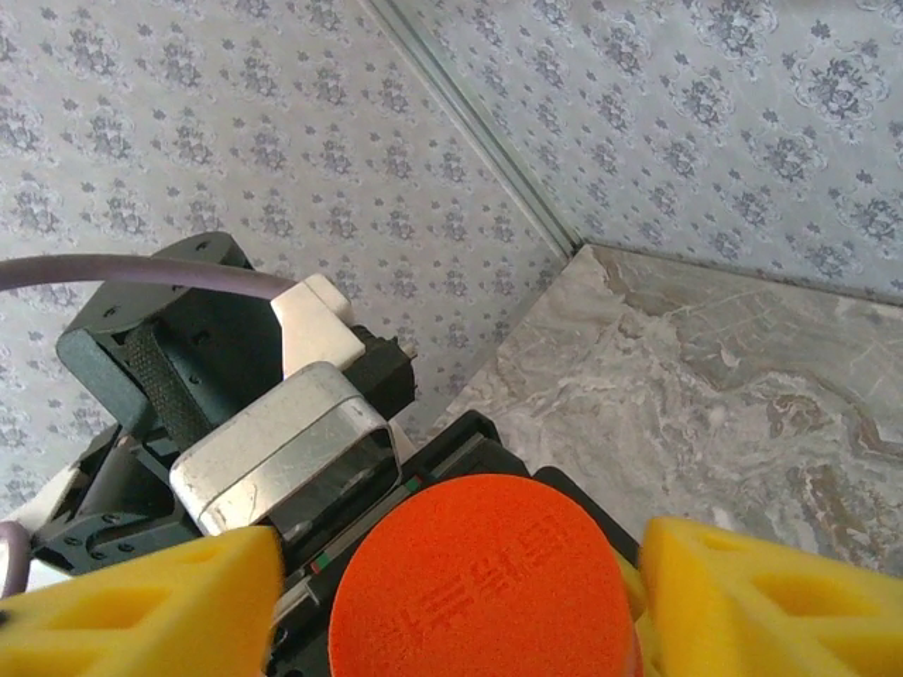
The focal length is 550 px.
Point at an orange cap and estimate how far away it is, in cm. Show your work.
Location: (487, 577)
Edge pixels: (344, 576), (620, 576)
Size in the image = 620 − 344 = 276 px
Actual size ≈ 4.7 cm
Depth = focal length × actual size ÷ size in the image = 550 × 4.7 ÷ 276 = 9.4 cm
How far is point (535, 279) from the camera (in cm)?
93.5
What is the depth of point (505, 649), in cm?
8.3
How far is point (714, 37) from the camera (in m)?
0.423
